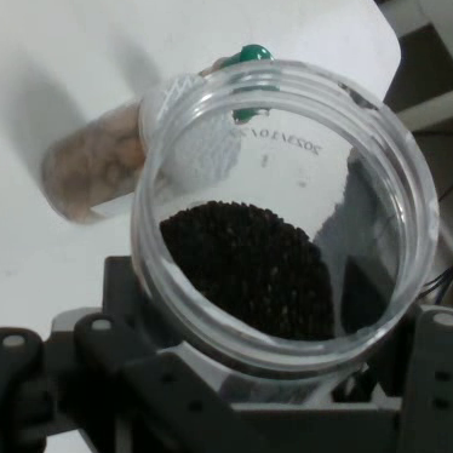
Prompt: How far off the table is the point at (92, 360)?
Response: Its height is 28.6 cm.

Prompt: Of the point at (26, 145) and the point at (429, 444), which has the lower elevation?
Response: It's the point at (26, 145).

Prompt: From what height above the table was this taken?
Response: It's 39.7 cm up.

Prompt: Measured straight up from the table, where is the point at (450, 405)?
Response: Its height is 33.4 cm.

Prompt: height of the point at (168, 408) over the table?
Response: It's 31.2 cm up.

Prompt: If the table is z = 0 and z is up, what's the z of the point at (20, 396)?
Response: It's 27.8 cm up.

